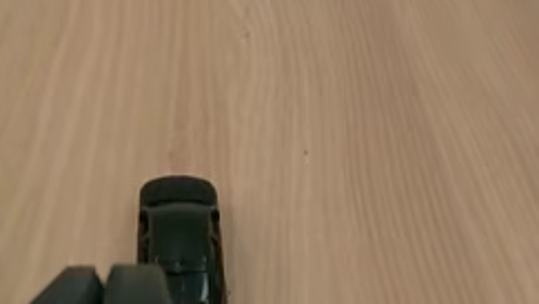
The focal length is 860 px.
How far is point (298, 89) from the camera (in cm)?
37.5
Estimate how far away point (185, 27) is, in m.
0.41
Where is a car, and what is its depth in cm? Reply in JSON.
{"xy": [182, 247], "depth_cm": 27.2}
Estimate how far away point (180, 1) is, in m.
0.44
